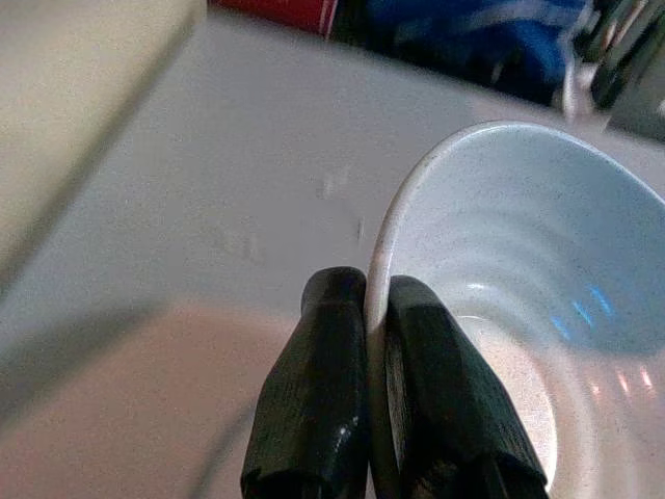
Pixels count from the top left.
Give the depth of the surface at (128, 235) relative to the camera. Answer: Approximately 231 mm
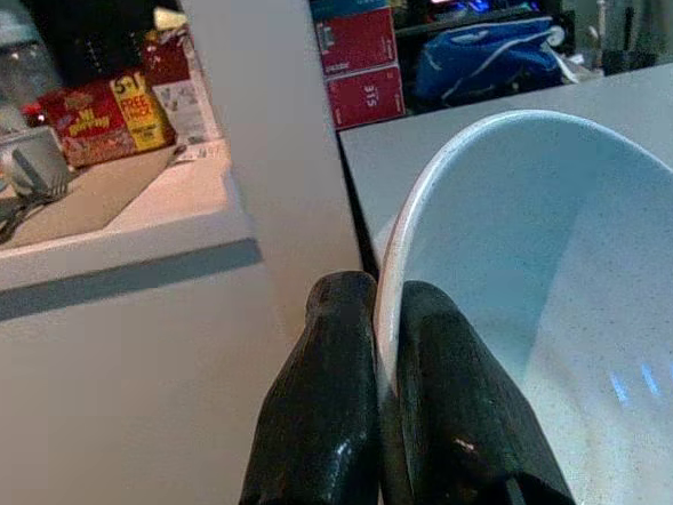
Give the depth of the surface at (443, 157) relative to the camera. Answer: Approximately 95 mm
